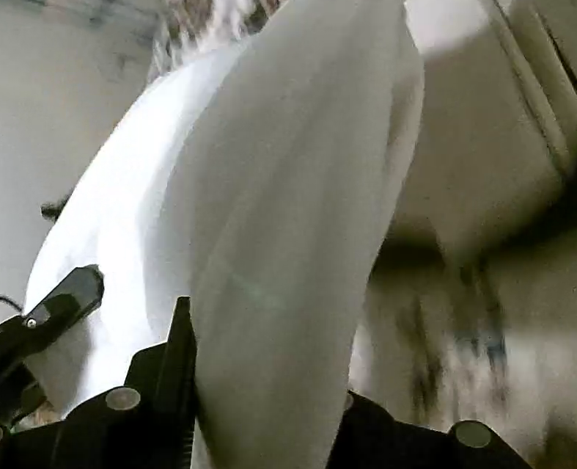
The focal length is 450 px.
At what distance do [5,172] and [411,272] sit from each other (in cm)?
192.7

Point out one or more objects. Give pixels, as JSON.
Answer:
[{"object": "white cloth", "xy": [273, 196]}]

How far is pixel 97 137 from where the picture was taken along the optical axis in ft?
6.504

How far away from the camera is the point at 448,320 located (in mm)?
285

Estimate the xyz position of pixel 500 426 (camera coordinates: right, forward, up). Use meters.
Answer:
(0.136, 0.242, -0.121)

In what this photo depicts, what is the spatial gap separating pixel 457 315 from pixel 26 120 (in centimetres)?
204.5

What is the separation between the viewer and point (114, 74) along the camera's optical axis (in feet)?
6.755

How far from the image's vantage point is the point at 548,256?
23.7cm

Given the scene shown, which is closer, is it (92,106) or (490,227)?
(490,227)

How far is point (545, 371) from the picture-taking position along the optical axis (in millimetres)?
226

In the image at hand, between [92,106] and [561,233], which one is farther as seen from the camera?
[92,106]

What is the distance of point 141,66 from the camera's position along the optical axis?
2.147m

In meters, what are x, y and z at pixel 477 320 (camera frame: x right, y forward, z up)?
(0.122, 0.269, -0.056)

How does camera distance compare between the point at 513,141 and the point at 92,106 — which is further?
the point at 92,106

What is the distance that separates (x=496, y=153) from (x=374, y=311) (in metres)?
0.145

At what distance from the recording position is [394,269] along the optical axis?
1.067 ft

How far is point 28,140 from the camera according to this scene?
1.757 meters

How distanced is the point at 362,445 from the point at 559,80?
25.9cm
